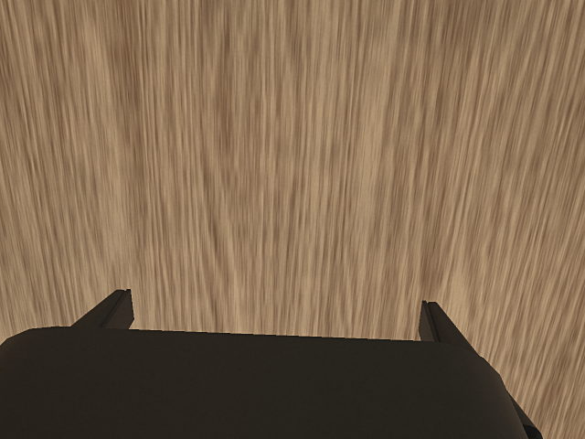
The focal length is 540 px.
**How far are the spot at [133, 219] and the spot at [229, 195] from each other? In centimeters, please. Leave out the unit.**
3.8

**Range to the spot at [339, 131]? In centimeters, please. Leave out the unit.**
18.1

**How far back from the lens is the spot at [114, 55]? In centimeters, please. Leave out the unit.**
17.8

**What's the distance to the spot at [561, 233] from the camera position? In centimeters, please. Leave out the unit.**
18.8

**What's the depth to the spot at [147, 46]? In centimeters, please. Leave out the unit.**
17.6

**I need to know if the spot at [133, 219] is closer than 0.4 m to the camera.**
Yes.

